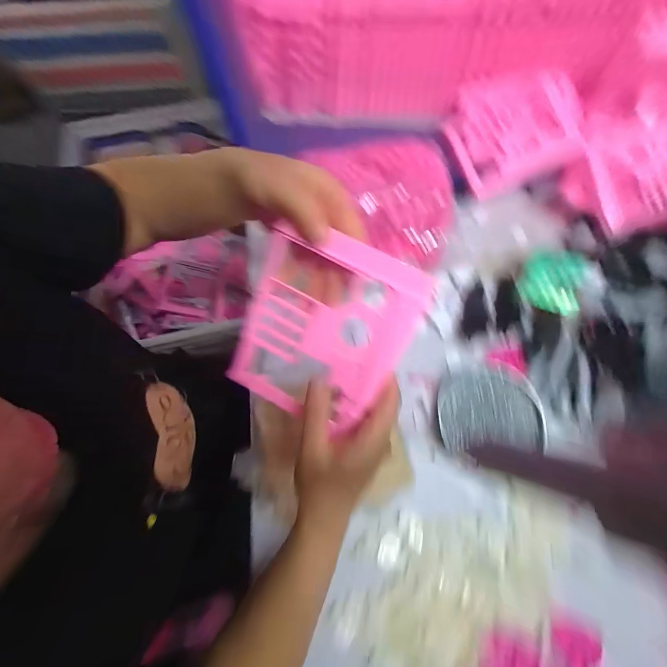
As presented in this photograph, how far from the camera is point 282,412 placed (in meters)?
0.42

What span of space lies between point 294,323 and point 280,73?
1.661 ft

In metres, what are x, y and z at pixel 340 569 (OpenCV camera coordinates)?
(0.009, 0.295, 0.372)

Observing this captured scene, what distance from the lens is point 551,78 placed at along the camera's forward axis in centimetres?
45.4

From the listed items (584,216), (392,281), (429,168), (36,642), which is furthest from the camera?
(584,216)

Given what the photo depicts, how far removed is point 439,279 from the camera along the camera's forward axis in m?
0.47

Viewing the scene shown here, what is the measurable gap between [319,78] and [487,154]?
1.029ft

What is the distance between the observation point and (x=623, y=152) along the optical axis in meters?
0.43

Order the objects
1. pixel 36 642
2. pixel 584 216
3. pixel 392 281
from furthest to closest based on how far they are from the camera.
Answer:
pixel 584 216
pixel 36 642
pixel 392 281

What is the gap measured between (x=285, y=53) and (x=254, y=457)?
61.9cm

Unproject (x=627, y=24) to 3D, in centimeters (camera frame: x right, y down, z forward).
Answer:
(41.8, -44.0, 42.3)

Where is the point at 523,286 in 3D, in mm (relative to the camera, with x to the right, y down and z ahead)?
(282, -70, 442)

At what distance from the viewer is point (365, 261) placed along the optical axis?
218 millimetres

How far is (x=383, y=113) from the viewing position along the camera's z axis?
0.56 meters

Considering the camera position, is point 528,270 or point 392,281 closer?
point 392,281

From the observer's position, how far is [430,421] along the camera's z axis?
408 millimetres

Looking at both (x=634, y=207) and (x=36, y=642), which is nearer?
(x=36, y=642)

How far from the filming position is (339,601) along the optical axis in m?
0.35

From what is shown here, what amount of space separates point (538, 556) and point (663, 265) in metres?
0.43

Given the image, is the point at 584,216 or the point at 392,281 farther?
the point at 584,216

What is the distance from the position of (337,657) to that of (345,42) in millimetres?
959

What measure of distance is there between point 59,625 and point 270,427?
262 millimetres

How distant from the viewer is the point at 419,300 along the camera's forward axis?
214mm
